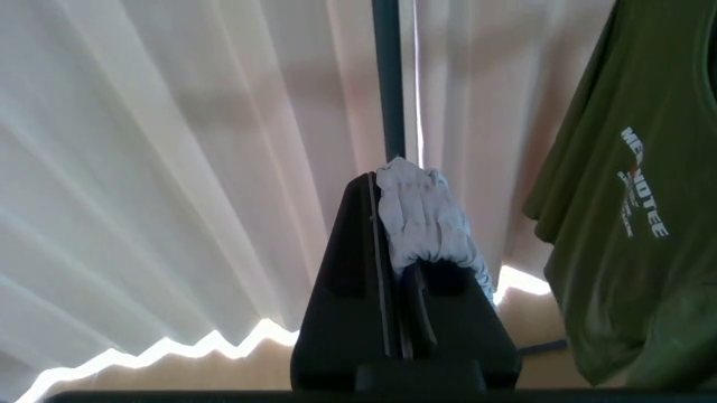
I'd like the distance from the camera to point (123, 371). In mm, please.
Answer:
1066
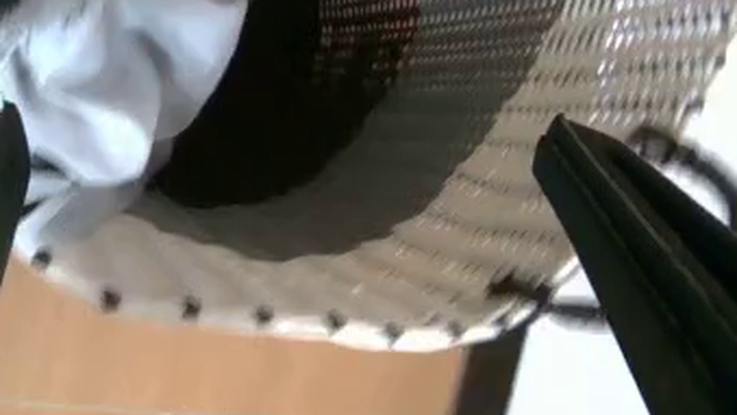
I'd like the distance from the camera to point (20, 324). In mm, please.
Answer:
665
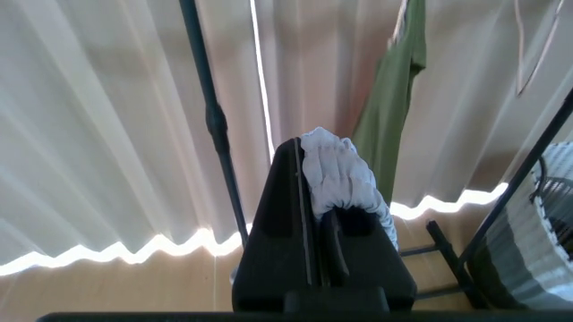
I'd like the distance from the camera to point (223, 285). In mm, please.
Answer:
1007
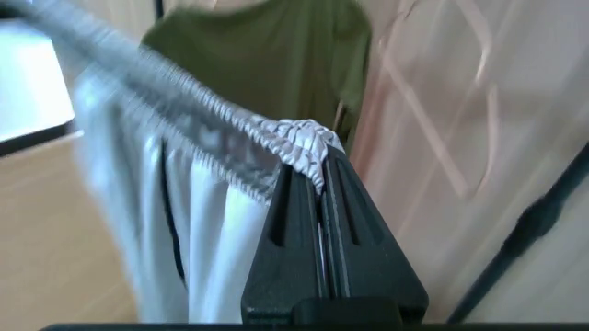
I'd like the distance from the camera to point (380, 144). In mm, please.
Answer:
675
